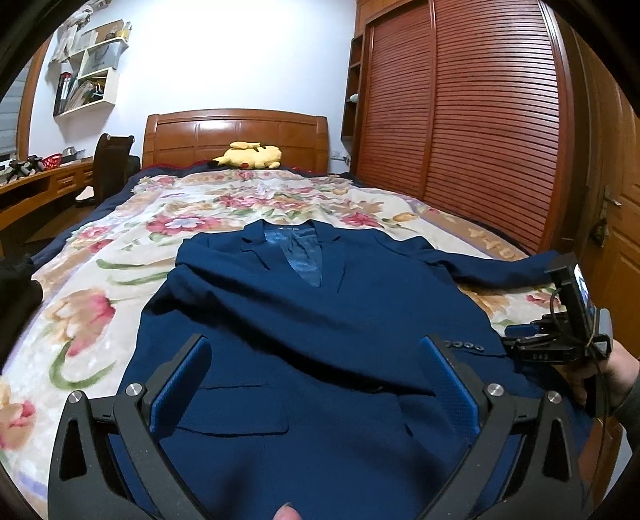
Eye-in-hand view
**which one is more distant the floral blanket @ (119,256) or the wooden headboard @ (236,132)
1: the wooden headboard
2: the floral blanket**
1

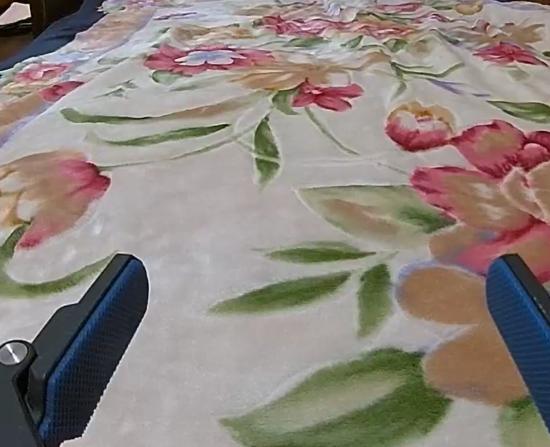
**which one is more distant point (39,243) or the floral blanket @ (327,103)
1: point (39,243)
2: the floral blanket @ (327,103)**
2

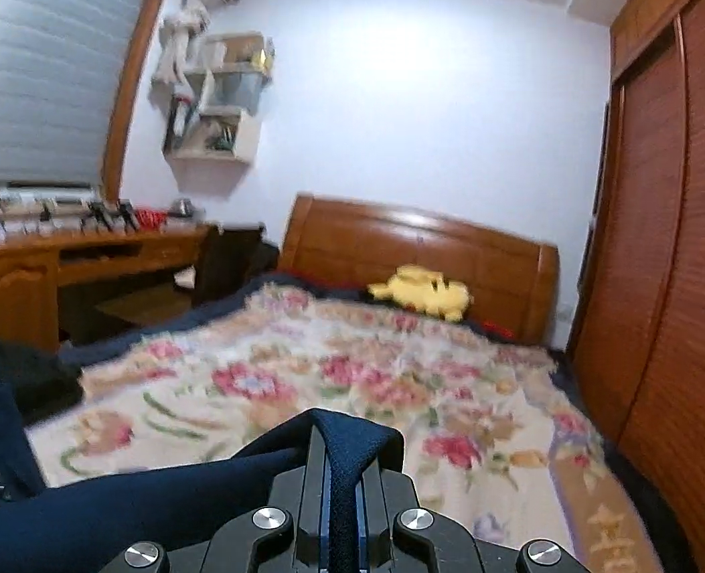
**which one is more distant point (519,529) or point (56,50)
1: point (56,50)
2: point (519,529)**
1

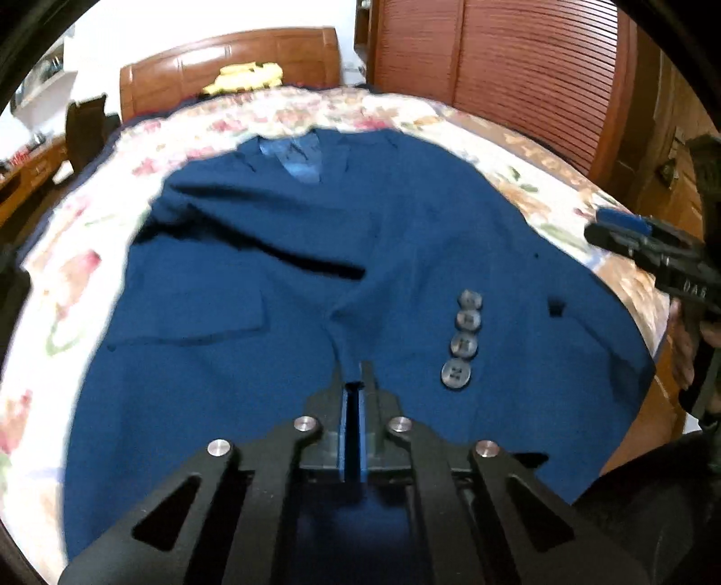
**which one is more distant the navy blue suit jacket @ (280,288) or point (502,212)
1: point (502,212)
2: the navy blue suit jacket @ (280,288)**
1

